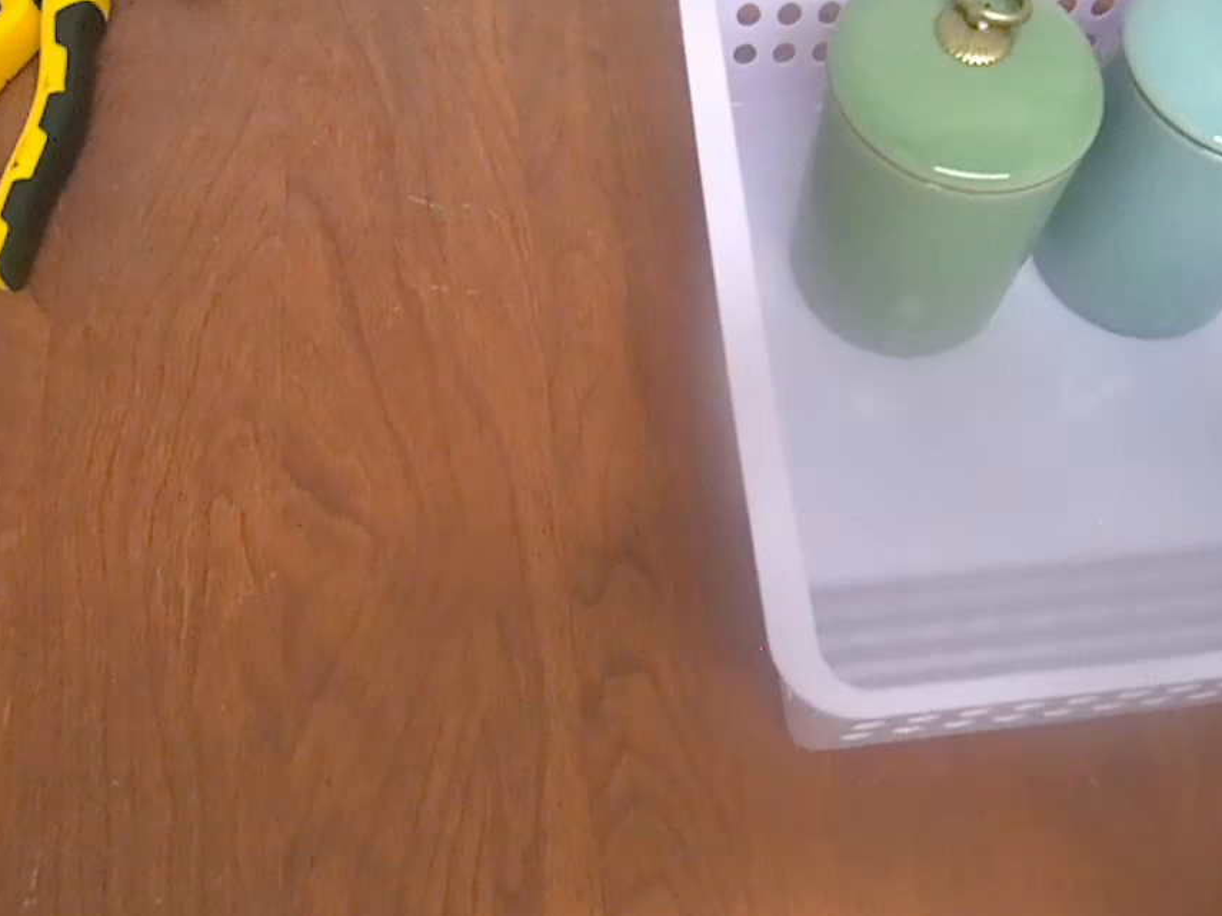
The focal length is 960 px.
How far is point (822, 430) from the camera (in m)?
0.323
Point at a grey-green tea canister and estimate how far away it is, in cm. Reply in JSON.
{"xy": [962, 112], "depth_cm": 26.1}
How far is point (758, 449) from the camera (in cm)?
22.7
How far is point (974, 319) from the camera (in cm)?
32.5
